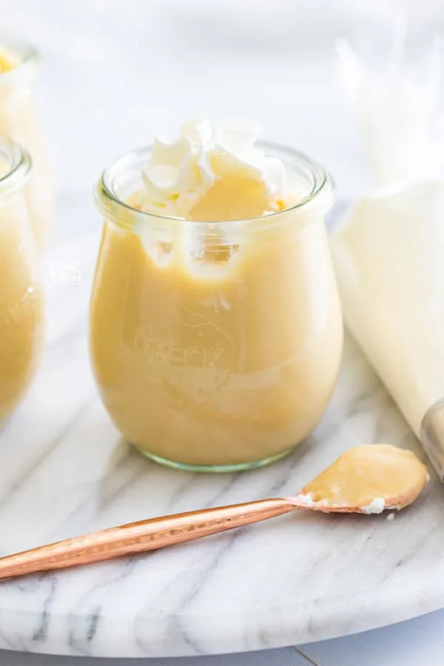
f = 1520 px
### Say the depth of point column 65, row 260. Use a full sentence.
The estimated depth of point column 65, row 260 from the camera is 58.1 centimeters.

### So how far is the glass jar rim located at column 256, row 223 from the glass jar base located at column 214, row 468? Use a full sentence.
The glass jar rim located at column 256, row 223 and the glass jar base located at column 214, row 468 sit about 7.9 centimeters from each other.

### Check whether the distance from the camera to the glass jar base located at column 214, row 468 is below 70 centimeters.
yes

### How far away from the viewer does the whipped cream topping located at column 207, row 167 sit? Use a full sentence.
In camera coordinates, the whipped cream topping located at column 207, row 167 has a depth of 43.3 centimeters.

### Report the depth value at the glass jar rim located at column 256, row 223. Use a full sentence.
Looking through the camera, the glass jar rim located at column 256, row 223 is about 42.2 centimeters away.

